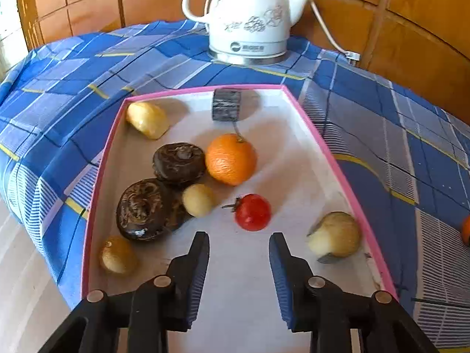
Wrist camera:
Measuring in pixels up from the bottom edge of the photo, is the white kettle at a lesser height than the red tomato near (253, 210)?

no

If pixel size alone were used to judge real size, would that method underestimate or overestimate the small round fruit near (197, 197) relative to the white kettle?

overestimate

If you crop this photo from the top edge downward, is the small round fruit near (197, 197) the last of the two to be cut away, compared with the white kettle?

yes

